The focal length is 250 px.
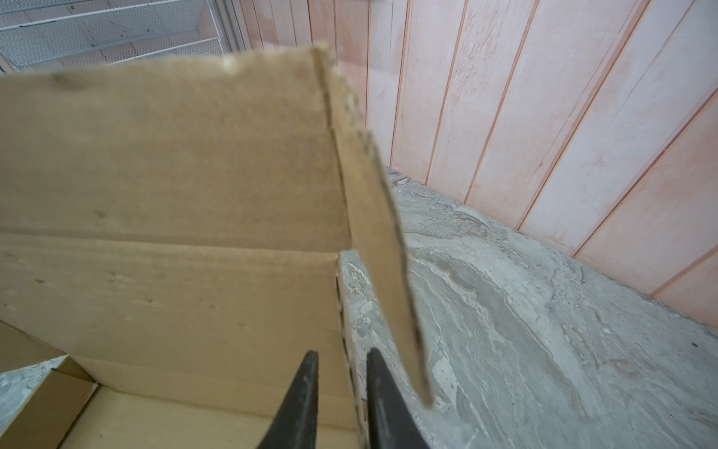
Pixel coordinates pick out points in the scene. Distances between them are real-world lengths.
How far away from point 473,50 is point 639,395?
34.8 centimetres

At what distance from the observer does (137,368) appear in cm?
18.5

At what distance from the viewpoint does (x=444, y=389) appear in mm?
230

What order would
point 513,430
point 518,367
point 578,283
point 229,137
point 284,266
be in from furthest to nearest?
point 578,283 > point 518,367 > point 513,430 > point 284,266 > point 229,137

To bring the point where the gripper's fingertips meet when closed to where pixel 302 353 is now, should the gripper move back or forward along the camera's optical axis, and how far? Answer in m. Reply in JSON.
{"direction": "forward", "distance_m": 0.024}

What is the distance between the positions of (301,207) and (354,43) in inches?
16.97

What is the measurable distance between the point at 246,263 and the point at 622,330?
364 mm

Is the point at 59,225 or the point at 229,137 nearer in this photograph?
the point at 229,137

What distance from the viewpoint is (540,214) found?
31.8 cm

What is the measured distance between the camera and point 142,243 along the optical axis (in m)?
0.09

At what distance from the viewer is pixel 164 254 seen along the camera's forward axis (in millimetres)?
86

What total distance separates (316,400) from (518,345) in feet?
0.84

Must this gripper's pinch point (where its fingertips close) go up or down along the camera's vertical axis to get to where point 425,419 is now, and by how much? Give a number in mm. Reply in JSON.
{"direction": "down", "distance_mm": 112}

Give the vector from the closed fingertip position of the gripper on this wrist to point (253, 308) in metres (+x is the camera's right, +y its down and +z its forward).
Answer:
(-0.034, -0.017, 0.005)

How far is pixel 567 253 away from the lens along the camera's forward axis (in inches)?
12.45

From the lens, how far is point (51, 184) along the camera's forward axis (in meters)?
0.07

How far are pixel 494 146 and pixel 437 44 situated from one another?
0.14 meters

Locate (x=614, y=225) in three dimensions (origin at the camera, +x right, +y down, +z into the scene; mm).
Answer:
(293, 6, 270)

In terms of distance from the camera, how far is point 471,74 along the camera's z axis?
0.30 meters

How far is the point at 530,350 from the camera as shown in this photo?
0.25 m

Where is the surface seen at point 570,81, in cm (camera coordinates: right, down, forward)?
(22.3, -12.5, 24.4)

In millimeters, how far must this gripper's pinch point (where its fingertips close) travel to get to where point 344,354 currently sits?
16

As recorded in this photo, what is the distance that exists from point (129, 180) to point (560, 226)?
40.5 cm

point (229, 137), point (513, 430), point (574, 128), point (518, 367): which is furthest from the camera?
point (574, 128)

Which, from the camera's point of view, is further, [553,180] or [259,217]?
[553,180]

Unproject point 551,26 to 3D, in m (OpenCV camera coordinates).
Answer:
(0.198, -0.170, 0.237)
